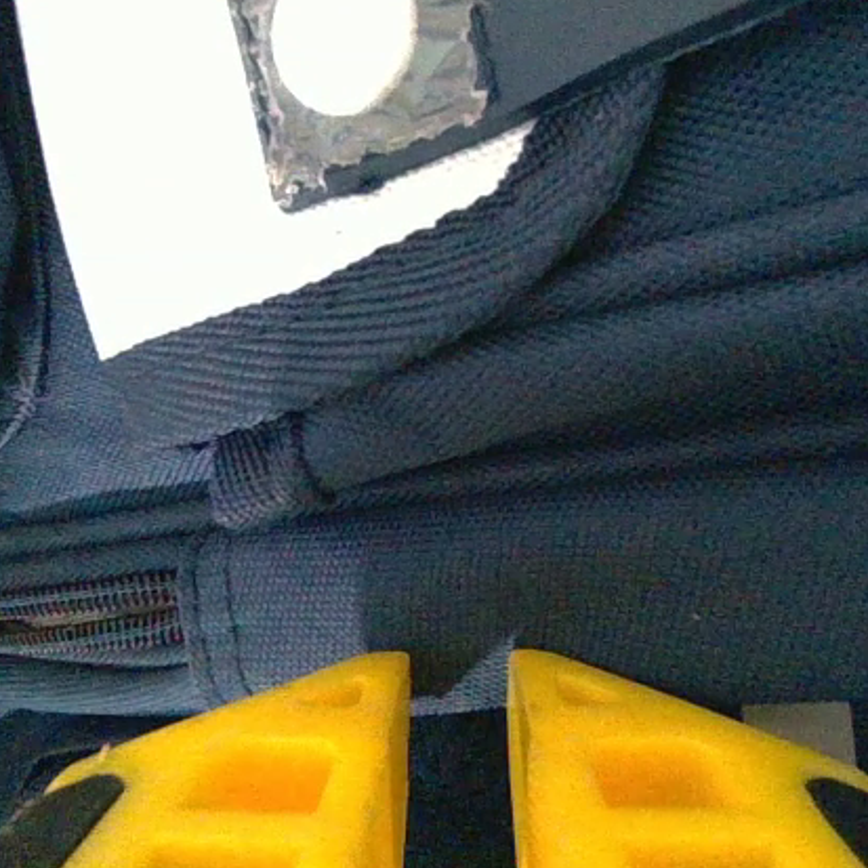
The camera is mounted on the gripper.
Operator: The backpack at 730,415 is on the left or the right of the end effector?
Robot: right
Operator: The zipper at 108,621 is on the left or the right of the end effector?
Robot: left
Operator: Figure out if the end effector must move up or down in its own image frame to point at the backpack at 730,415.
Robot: up
